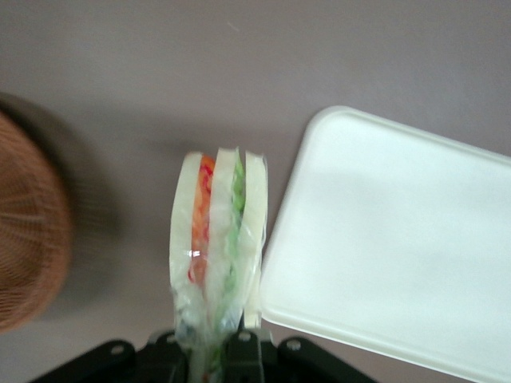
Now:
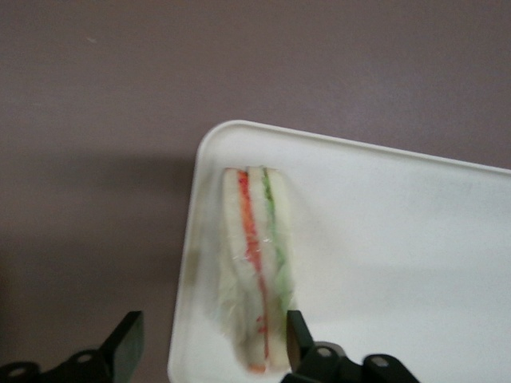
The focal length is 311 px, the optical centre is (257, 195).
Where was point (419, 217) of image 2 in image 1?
[473, 205]
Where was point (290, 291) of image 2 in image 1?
moved
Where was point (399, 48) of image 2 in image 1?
[488, 68]
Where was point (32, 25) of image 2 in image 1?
[193, 13]
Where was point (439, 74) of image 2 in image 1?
out of view
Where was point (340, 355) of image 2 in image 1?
on the gripper
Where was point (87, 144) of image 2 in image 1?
[220, 114]
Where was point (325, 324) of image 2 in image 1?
[383, 277]
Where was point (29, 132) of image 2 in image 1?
[175, 99]
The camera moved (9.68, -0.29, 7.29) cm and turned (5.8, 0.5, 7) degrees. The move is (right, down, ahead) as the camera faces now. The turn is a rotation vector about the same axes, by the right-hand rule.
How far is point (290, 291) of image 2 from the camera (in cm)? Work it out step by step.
Same point in image 1: it moved, so can't triangulate
Estimated depth ≈ 20.3 cm
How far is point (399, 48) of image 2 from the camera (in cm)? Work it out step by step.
Same point in image 1: (488, 68)
Lens distortion: small
Corrected for the turn = (488, 68) rotated by (-5.8, -0.5, -7) degrees = (460, 79)
Shift in x = 460 - 399 = 61 px
Pixels from centre = 460 - 257 = 203 px
Depth = (focal length * move right - pixels from centre * move ahead) / shift = (311 * 9.68 - 203 * 7.29) / 61 = (3010.48 - 1479.87) / 61 = 1530.61 / 61 = 25.1 cm
